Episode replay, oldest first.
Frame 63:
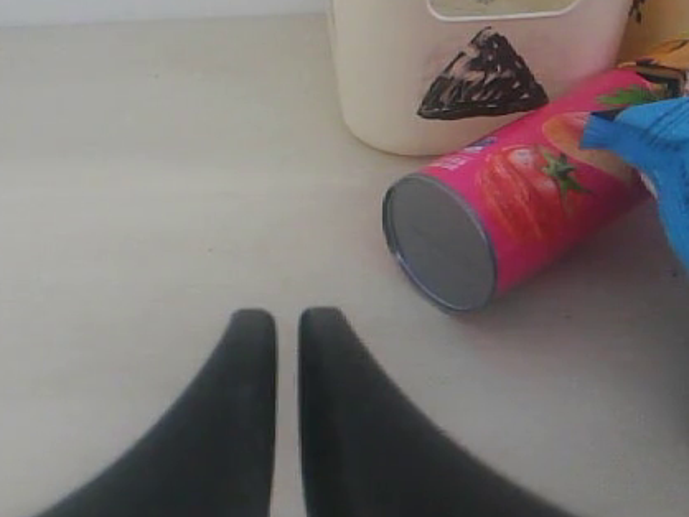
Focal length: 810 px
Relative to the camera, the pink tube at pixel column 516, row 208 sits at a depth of 353 millimeters.
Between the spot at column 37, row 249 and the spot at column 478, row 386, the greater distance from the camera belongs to the spot at column 37, row 249.
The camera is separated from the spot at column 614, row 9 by 433 millimeters.
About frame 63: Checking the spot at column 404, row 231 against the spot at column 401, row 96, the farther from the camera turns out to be the spot at column 401, row 96.
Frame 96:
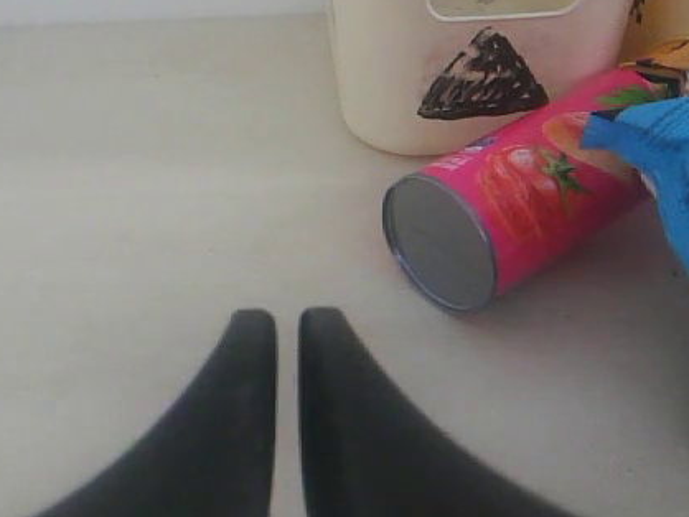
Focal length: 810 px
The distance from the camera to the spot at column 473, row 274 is 364 millimeters.
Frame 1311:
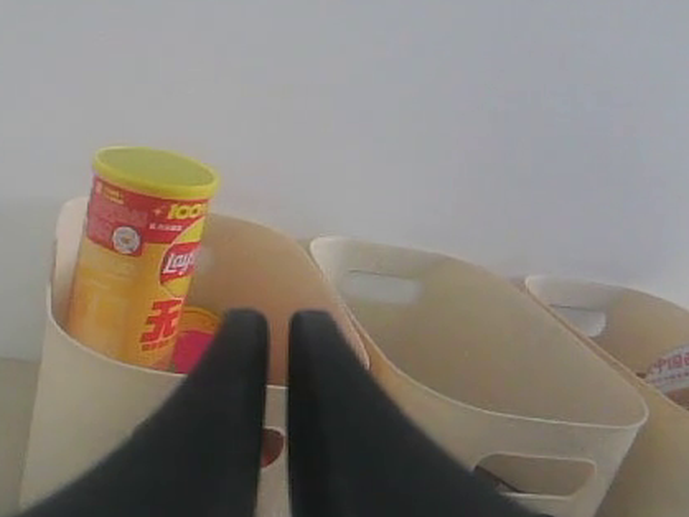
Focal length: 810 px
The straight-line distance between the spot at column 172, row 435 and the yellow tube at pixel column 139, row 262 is 373 millimeters.
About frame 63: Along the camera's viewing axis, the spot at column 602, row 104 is 381 millimeters out.
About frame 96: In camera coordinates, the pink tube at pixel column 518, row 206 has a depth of 353 millimeters.
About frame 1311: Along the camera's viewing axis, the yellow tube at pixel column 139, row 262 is 441 millimeters out.
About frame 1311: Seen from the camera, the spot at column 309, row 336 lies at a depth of 106 millimeters.
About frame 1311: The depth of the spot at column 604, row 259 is 738 millimeters.
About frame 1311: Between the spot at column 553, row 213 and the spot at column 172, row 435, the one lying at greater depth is the spot at column 553, row 213.
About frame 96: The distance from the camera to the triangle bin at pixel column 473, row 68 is 443 millimeters.
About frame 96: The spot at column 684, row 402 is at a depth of 359 millimeters.
